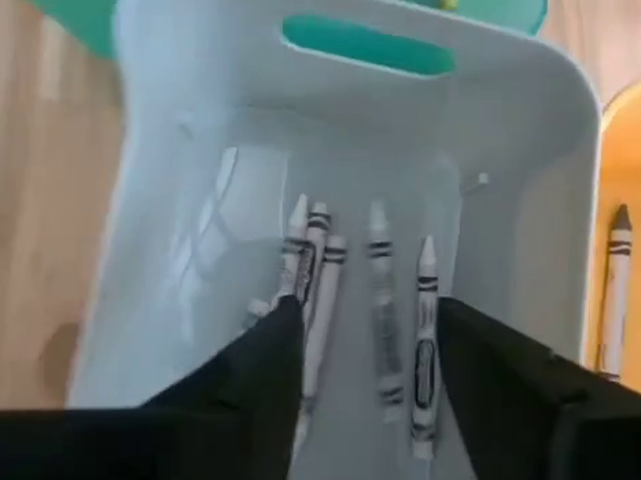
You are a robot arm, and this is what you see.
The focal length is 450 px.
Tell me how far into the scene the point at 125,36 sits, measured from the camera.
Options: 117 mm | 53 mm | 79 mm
117 mm
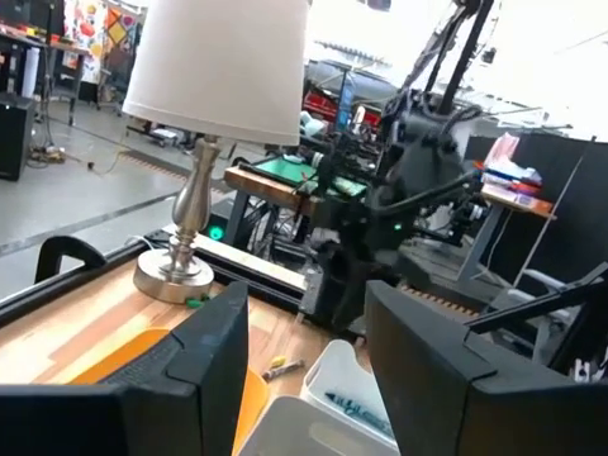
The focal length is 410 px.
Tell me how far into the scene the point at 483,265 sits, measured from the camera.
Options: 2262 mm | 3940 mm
3940 mm
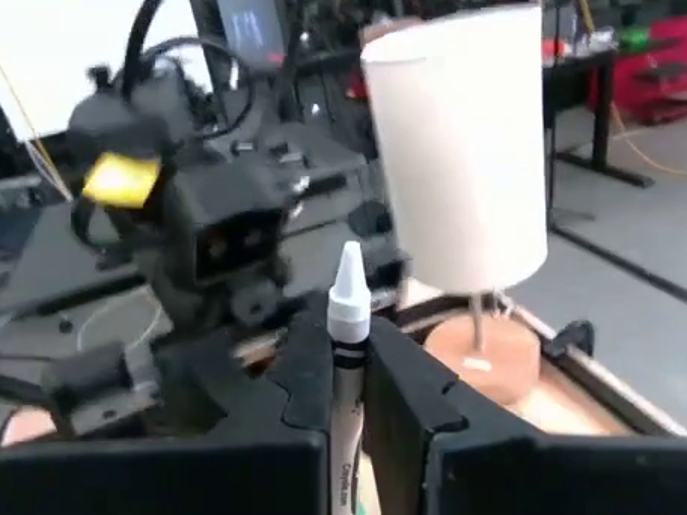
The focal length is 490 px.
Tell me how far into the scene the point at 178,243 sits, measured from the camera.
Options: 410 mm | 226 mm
226 mm
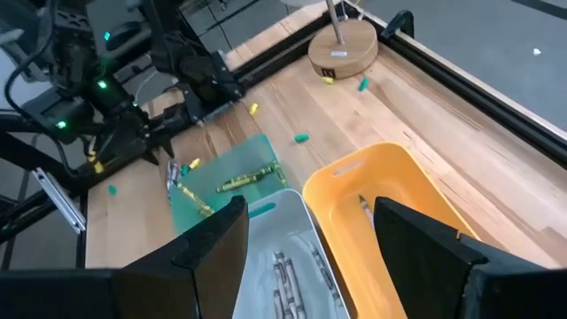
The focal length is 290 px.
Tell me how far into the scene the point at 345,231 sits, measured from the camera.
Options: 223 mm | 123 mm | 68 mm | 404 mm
404 mm
